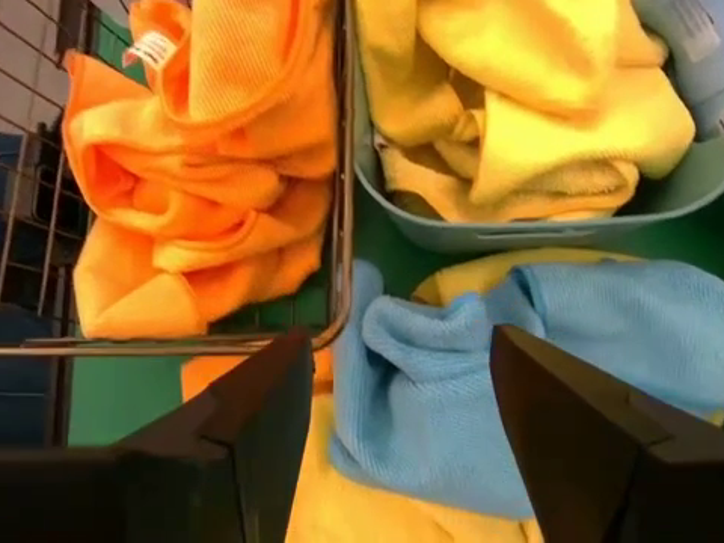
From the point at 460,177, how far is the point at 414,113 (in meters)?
0.046

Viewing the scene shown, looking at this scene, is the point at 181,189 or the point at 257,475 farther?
the point at 181,189

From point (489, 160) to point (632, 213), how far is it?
3.87 inches

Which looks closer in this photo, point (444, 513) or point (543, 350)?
point (543, 350)

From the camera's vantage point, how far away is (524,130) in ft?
0.810

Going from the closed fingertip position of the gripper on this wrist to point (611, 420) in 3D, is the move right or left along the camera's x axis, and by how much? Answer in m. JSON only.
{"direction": "right", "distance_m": 0.024}

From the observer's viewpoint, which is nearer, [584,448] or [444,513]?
[584,448]

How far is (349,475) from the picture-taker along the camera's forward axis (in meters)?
0.246

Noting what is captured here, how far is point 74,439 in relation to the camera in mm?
351

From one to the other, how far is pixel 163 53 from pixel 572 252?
0.258 meters

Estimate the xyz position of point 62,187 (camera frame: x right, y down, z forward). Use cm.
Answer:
(-21.7, -6.1, 34.9)

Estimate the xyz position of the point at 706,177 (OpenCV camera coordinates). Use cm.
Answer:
(16.7, -4.6, 23.8)

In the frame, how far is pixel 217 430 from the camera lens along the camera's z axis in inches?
2.43

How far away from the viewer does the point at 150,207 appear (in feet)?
0.983

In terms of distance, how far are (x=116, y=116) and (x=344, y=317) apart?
181mm

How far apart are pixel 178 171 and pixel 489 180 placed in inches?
6.75

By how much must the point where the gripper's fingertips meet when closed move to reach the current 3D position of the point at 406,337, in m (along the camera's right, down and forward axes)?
(0.013, 0.014, 0.135)

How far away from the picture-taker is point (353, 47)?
261 mm

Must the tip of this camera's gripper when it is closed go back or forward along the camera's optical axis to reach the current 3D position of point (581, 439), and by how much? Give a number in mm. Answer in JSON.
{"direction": "back", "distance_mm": 36}

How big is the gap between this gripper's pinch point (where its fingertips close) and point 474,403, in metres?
0.135

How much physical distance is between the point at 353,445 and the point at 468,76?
0.201 metres

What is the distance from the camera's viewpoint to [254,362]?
0.274 feet

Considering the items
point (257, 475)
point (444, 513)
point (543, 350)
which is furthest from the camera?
point (444, 513)

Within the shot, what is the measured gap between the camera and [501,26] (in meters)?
0.249

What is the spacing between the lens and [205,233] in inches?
11.64

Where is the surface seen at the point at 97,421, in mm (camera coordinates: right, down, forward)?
(-193, 109, 352)

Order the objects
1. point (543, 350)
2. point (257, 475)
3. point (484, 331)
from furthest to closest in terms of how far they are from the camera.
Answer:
1. point (484, 331)
2. point (543, 350)
3. point (257, 475)
